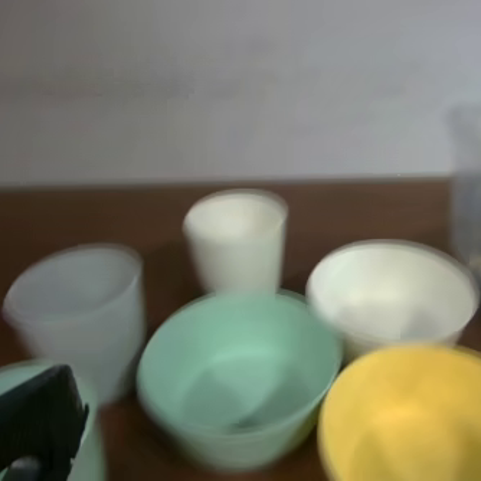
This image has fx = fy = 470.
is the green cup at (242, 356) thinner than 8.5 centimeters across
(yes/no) No
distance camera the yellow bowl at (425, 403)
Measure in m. 0.293 meters
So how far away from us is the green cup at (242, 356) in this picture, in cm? 33.7 centimeters
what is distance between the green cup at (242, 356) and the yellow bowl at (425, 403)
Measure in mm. 130 millimeters
